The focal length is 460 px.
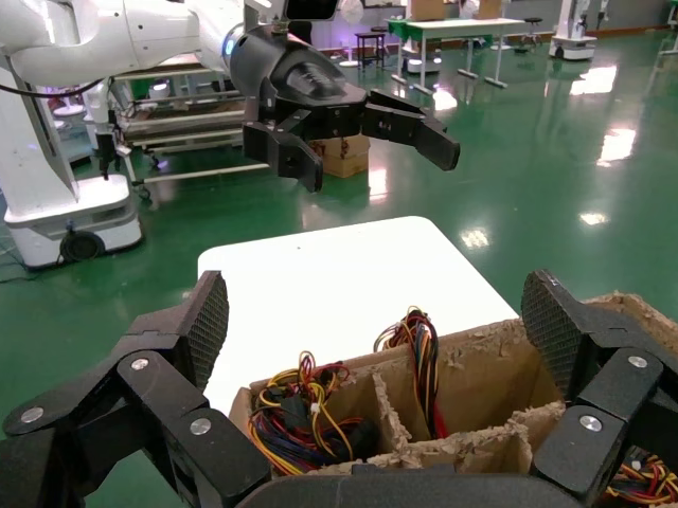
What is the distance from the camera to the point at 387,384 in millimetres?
414

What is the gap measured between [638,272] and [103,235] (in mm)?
2457

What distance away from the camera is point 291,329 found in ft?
2.782

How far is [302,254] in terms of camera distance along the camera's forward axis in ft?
3.491

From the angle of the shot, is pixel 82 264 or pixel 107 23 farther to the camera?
pixel 82 264

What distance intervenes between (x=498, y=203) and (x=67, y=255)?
88.07 inches

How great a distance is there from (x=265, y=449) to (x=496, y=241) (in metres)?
2.107

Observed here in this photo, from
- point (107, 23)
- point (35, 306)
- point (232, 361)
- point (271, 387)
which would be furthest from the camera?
point (35, 306)

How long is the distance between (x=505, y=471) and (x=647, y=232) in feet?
7.789

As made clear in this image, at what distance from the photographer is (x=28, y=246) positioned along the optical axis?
2094 millimetres

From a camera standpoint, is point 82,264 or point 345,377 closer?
point 345,377

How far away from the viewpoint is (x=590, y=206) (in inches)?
98.87

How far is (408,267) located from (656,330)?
0.600 meters

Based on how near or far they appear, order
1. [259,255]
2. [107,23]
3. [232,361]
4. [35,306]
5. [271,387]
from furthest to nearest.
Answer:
[35,306] → [259,255] → [232,361] → [107,23] → [271,387]

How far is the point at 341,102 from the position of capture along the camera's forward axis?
343 millimetres

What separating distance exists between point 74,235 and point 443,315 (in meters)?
1.921

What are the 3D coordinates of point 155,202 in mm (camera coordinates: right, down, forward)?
(-1099, -307, 2770)

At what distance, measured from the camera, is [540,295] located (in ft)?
0.444

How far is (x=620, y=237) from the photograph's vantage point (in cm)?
223.7

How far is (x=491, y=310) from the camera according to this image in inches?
34.29

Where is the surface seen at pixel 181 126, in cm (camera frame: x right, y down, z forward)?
(-100.5, -81.6, 296.2)

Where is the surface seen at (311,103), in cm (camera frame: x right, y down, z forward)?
(-2.0, -11.3, 34.8)

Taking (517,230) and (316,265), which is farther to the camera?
(517,230)
